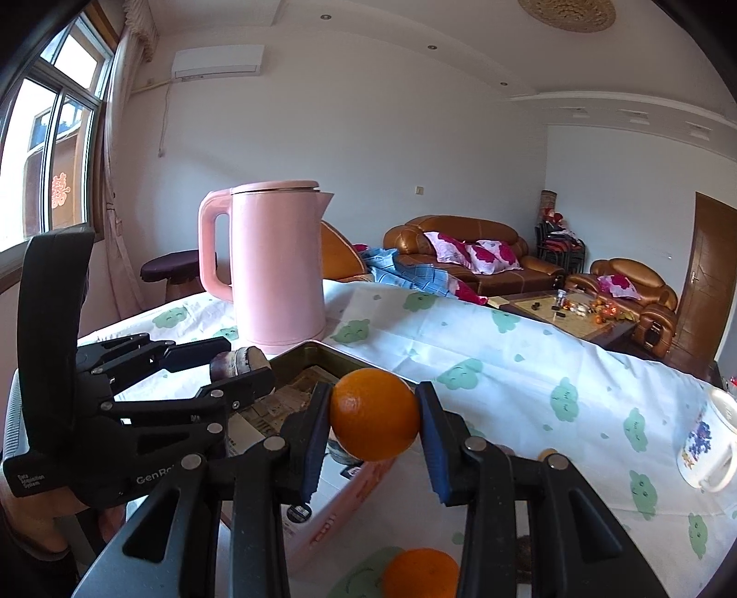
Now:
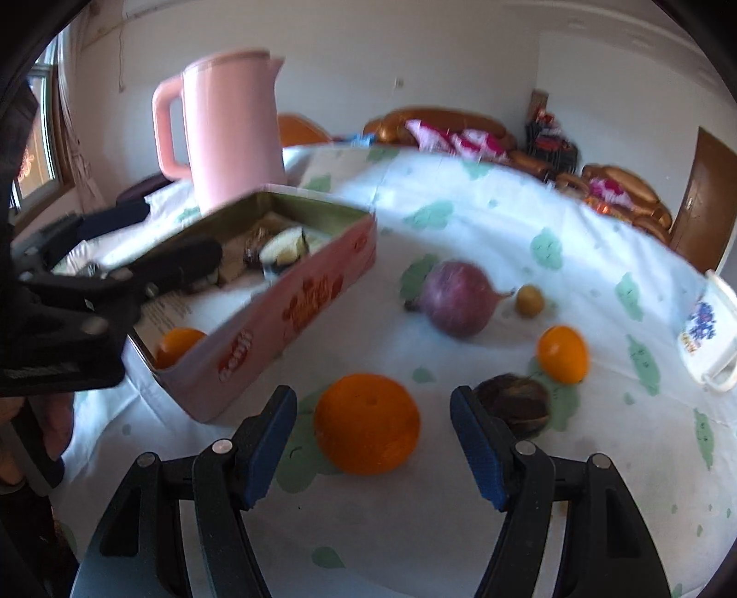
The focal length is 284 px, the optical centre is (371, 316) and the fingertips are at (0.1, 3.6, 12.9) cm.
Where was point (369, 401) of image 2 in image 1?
[429, 573]
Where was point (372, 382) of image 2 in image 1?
[428, 556]
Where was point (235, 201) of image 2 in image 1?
[285, 353]
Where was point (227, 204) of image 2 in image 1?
[278, 355]
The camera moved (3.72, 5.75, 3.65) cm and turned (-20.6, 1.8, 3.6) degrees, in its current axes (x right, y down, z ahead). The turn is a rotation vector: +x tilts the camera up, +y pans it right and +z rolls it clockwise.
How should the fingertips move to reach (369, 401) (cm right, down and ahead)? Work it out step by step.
In image 1: (429, 573)
Lens distortion: too large to triangulate
Depth: about 10.1 cm
Right of the camera = (x - centre x) * depth / focal length = (369 - 371) * 10.1 / 284 = -0.1 cm
Down from the camera = (y - centre y) * depth / focal length = (401 - 316) * 10.1 / 284 = 3.0 cm
Offset = (right, down, depth) - fingertips = (-0.1, 3.0, 10.1) - (0.1, 3.6, 12.9) = (-0.2, -0.6, -2.8) cm
Between the fingers? maybe
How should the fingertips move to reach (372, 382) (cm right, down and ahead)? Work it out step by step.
In image 1: (428, 556)
Lens distortion: too large to triangulate
Depth: about 11.1 cm
Right of the camera = (x - centre x) * depth / focal length = (372 - 371) * 11.1 / 284 = 0.0 cm
Down from the camera = (y - centre y) * depth / focal length = (382 - 316) * 11.1 / 284 = 2.6 cm
Offset = (right, down, depth) - fingertips = (0.0, 2.6, 11.1) - (0.1, 3.6, 12.9) = (-0.1, -1.0, -1.8) cm
Between the fingers? maybe
